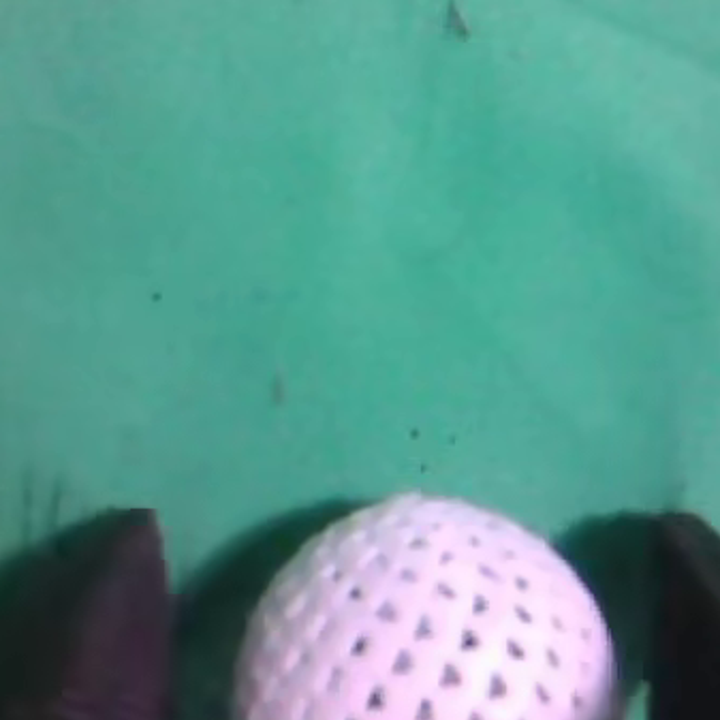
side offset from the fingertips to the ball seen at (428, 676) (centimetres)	right by 0.2
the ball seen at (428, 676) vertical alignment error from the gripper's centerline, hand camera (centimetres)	down by 0.1
